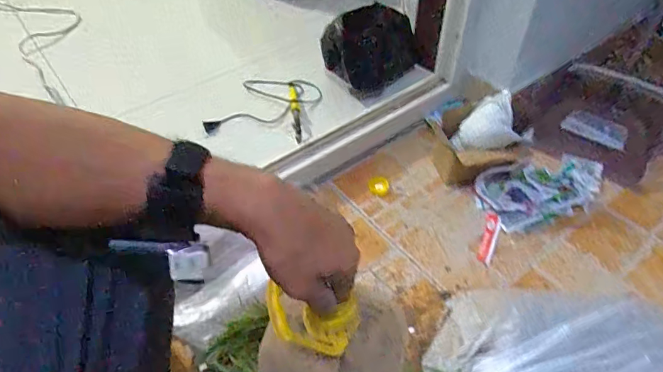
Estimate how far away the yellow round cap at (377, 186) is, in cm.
96.0
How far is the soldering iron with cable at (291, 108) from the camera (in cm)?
109.9
